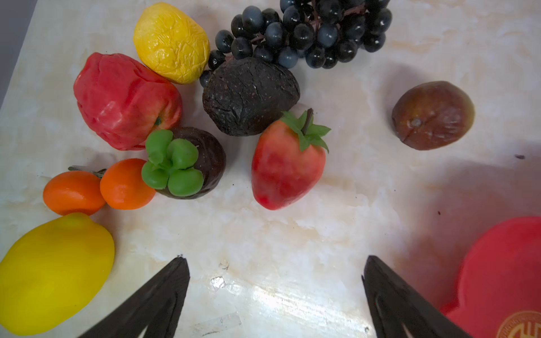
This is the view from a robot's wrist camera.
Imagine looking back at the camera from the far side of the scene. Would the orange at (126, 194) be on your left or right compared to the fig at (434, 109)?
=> right
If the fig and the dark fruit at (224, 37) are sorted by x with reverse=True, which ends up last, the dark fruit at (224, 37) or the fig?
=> the dark fruit
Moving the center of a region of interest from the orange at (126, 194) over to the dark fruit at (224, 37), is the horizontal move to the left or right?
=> right
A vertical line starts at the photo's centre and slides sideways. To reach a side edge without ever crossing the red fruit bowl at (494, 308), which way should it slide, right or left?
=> left
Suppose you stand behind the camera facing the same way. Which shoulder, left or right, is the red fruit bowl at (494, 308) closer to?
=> right
